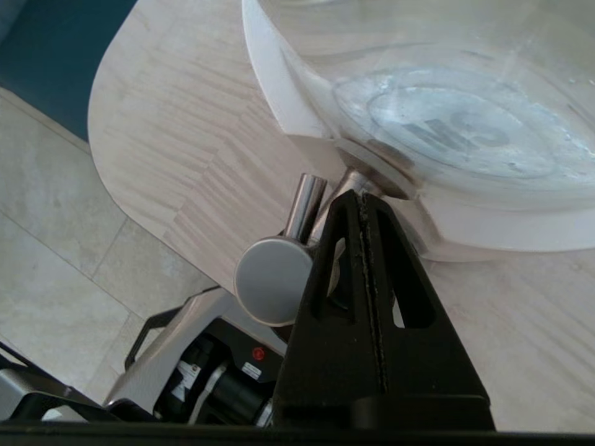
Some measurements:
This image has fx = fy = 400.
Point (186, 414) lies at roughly 98.0 cm from the camera.
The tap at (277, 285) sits 11.8 cm from the camera.
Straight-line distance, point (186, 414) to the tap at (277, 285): 100.8 cm.
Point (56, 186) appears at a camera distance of 146.2 cm.
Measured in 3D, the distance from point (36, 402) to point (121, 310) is 87.4 cm.
